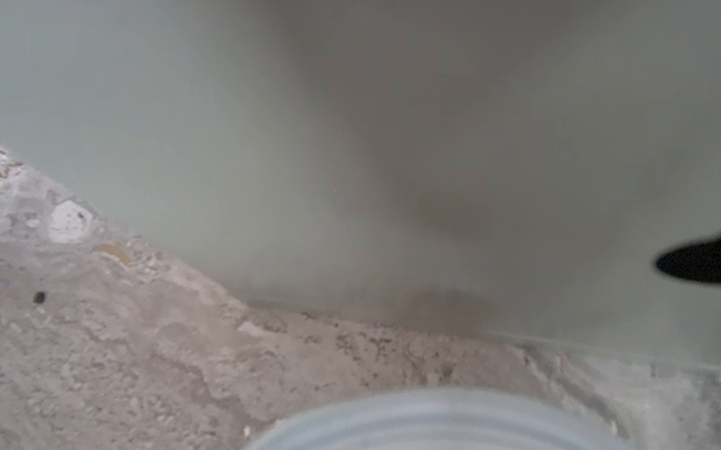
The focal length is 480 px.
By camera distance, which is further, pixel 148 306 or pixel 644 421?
pixel 148 306

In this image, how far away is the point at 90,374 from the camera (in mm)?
114

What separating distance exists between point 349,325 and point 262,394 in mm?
24

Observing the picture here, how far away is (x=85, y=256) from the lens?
0.407ft

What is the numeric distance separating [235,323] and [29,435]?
4.9 cm

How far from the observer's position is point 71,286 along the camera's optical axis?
4.81 inches

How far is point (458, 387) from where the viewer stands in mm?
99

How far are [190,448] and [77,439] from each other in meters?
0.025

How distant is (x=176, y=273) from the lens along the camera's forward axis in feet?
0.393

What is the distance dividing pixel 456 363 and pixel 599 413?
0.033 m

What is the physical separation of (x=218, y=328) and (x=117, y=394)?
2.5cm

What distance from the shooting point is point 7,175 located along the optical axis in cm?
13.4

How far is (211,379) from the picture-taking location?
0.110m

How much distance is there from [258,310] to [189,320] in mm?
16

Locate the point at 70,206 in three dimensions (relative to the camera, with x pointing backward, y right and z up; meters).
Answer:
(-0.129, -0.069, 0.003)

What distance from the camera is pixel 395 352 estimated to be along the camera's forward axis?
10.6 cm

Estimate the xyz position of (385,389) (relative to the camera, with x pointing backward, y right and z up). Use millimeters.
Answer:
(-104, 6, -34)

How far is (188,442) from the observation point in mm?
106

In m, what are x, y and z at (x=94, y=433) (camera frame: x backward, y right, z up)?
(-0.110, -0.057, -0.043)
